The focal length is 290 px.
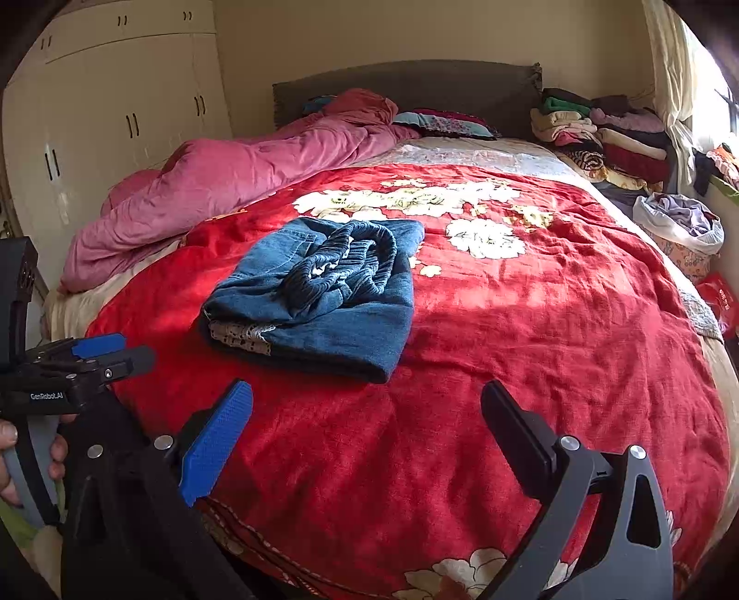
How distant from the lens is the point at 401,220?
342mm

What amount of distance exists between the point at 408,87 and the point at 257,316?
6.969 ft

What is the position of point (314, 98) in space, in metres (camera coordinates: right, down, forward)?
(-0.421, -1.663, 1.826)

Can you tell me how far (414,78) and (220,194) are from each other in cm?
181.8

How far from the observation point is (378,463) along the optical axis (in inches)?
6.08

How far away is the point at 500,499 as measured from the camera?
0.404ft

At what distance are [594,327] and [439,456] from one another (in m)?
0.19

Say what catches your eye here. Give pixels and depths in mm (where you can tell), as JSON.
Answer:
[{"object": "cream wardrobe", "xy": [116, 116]}, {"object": "pants", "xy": [319, 296], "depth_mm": 224}]

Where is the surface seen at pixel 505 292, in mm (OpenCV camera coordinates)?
(137, -12, 257)

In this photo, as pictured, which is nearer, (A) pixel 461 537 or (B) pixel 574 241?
(A) pixel 461 537

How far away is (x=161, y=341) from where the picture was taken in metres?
0.26

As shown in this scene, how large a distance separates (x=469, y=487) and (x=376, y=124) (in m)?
1.60

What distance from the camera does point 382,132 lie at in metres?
1.13

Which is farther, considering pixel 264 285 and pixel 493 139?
pixel 493 139

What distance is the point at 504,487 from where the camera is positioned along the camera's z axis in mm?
128

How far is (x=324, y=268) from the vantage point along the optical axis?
0.767ft

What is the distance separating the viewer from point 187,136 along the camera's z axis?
6.269 feet

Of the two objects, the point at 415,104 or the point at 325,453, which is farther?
the point at 415,104
